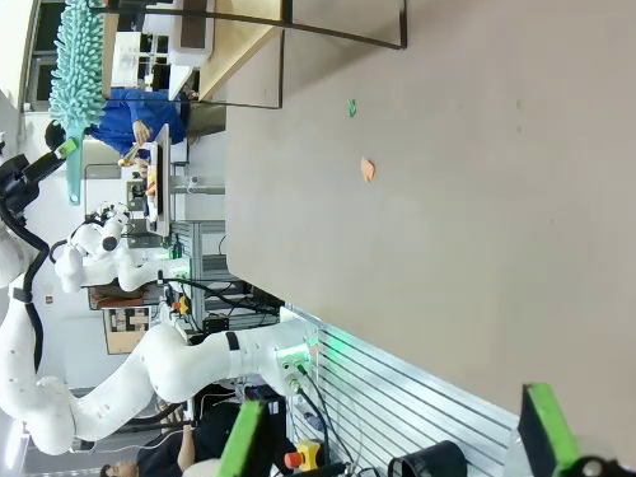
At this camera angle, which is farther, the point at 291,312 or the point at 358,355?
the point at 291,312

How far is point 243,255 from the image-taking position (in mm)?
1111

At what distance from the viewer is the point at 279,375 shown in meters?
1.07

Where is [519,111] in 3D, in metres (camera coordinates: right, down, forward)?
(0.180, -0.118, 0.382)

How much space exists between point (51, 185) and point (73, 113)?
541.4 centimetres

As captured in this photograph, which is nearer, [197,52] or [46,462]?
[197,52]

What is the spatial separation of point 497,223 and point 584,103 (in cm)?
14.2

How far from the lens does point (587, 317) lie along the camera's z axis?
12.81 inches

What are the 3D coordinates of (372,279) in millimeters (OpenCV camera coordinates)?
(72, 54, 614)

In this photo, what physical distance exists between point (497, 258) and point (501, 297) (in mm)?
36

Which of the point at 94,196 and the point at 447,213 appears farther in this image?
the point at 94,196

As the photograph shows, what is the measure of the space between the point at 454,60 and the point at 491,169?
12.9 cm

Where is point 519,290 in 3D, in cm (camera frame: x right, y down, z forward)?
(18.2, 4.5, 39.1)

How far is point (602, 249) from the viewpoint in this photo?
1.024 ft

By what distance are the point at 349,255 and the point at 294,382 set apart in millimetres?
516

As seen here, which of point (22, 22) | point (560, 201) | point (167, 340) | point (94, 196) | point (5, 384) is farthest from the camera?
point (94, 196)

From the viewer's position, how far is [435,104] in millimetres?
484

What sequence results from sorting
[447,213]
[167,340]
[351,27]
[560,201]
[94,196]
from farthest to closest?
[94,196] → [167,340] → [351,27] → [447,213] → [560,201]

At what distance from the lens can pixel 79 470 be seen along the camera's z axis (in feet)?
13.91

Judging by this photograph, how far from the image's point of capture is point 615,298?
30.2 cm

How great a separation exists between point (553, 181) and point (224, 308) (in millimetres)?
2540

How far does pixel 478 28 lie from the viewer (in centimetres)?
41.4

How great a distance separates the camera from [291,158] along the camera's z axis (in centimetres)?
82.5
